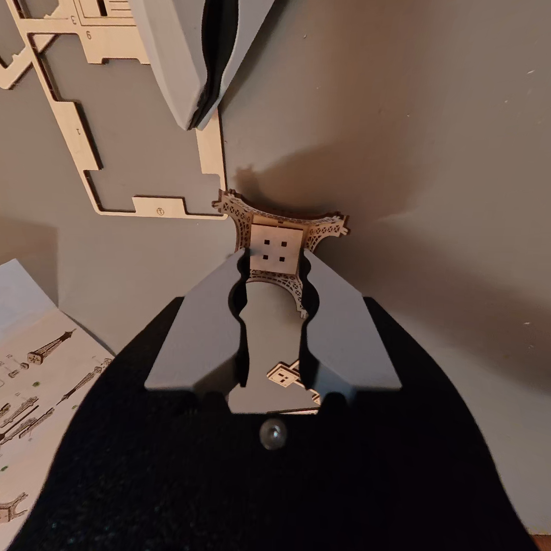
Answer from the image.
The spot at [504, 321] appears at a camera distance of 18 cm.
In the comparison between the spot at [134, 254] and the spot at [383, 64], the closer to the camera is the spot at [383, 64].
Between the spot at [484, 36] and the spot at [108, 430], the one lying at greater depth is the spot at [484, 36].
